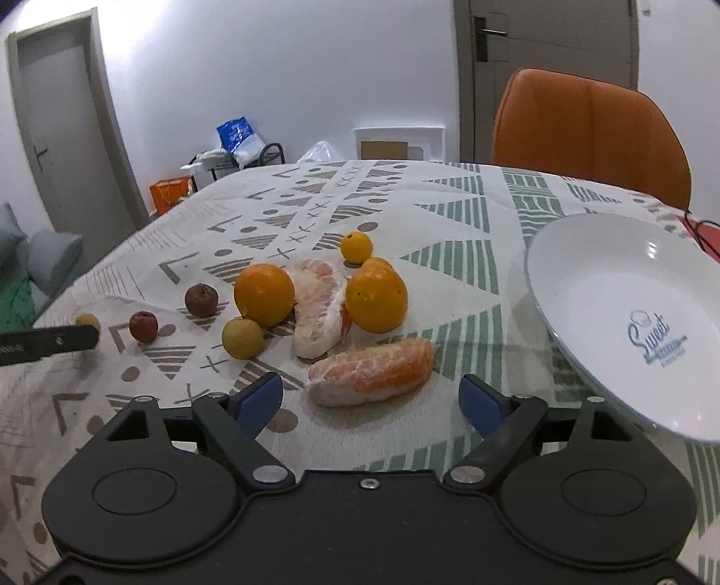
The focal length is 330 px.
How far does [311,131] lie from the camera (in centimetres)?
167.7

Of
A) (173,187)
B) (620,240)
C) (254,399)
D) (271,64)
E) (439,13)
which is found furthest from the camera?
(173,187)

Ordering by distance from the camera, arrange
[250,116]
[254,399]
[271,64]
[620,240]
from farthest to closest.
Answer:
[250,116], [271,64], [620,240], [254,399]

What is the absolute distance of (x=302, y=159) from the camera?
5.175 feet

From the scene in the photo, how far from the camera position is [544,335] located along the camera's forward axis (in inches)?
7.18

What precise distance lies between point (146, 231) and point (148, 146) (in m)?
2.436

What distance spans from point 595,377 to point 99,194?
9.520 ft

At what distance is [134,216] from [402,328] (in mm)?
2890

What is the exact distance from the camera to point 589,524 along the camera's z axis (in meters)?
0.036

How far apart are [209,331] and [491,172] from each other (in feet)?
1.246

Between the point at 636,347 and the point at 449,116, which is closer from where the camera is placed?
the point at 636,347

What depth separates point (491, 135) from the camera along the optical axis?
1411 millimetres

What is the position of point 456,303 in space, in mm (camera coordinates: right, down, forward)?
(56, 4, 213)

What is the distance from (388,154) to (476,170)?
4.289 feet

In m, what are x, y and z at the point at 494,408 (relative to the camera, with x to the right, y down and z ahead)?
(0.040, 0.036, 0.099)

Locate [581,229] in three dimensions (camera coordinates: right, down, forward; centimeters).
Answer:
(16.1, -5.2, 21.7)

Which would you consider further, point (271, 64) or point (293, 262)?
point (271, 64)

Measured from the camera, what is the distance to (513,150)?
533 mm

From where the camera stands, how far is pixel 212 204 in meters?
0.419

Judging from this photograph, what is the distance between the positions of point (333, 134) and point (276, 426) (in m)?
1.779

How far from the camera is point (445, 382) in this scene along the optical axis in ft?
0.553

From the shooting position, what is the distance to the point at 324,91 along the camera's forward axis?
151.1 cm

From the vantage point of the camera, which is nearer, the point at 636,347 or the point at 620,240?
the point at 636,347
